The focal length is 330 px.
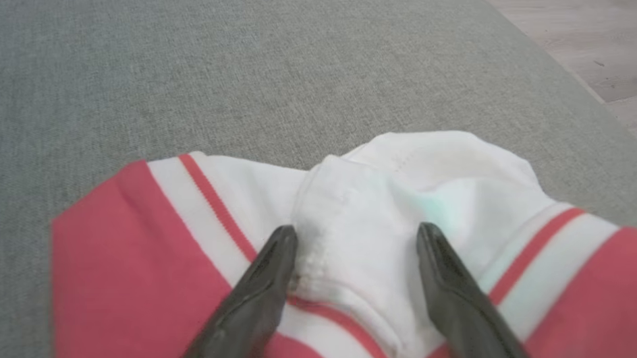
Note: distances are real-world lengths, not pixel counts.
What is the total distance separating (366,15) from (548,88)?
0.132m

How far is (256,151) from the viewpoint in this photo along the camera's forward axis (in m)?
0.150

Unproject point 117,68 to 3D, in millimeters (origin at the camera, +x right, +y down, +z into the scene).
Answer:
(-100, -55, 180)

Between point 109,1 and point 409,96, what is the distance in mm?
190

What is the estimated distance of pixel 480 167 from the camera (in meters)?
0.136

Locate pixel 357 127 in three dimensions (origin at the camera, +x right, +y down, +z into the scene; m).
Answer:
(0.020, -0.025, 0.165)

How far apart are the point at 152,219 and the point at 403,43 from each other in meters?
0.182

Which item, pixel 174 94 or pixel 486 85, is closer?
pixel 174 94

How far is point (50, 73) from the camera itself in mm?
176

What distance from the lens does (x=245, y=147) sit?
151 mm

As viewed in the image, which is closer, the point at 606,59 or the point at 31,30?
the point at 31,30

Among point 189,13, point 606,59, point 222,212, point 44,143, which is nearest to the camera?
point 222,212

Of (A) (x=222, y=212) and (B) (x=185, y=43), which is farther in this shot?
(B) (x=185, y=43)

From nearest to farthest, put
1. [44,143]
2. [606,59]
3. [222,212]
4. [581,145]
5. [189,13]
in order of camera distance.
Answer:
[222,212]
[44,143]
[581,145]
[189,13]
[606,59]

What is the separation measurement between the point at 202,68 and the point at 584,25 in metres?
1.421

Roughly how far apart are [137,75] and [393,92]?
13.1 cm

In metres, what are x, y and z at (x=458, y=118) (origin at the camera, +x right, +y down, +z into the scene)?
(0.076, -0.033, 0.179)

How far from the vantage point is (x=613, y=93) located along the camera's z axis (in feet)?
2.894

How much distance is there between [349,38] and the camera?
8.38 inches

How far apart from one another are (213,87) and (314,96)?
1.95 inches

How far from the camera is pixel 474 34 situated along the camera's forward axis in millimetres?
242

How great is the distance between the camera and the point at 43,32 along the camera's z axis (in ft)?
0.644

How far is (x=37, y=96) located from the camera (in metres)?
0.167
